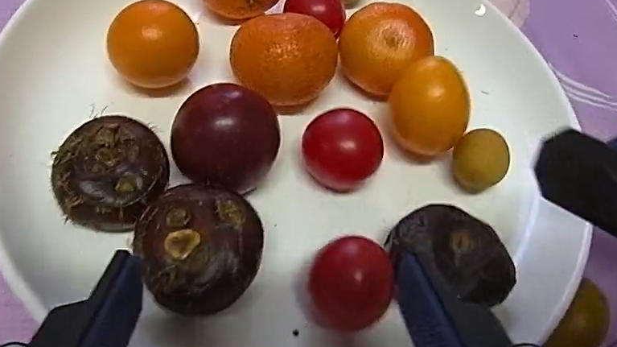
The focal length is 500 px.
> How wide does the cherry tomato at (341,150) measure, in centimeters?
3.0 cm.
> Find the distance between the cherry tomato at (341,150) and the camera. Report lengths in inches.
6.9 in.
